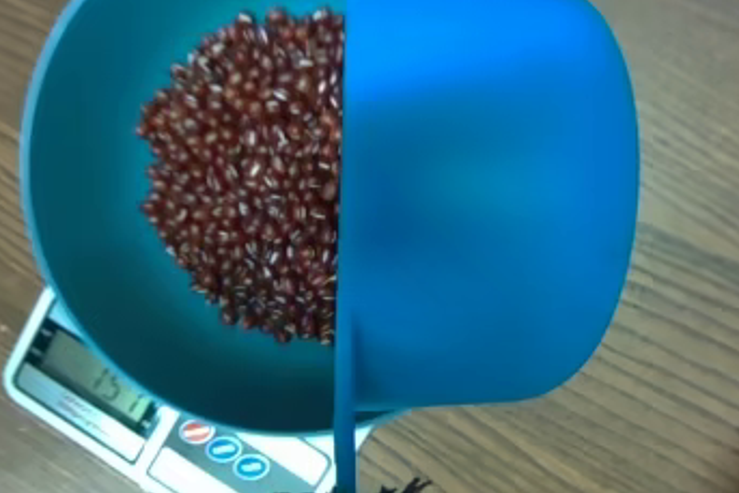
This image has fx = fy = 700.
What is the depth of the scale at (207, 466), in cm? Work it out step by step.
Real size ≈ 13.5 cm
Edge pixels: (14, 351), (280, 492)
Size in pixels = √((280 - 14)² + (492 - 351)²) = 301 px
Distance = focal length × real size / size in pixels = 700 × 13.5 / 301 = 31.4 cm
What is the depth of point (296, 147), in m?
0.26
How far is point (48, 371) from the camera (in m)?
0.31
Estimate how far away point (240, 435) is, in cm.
30.2
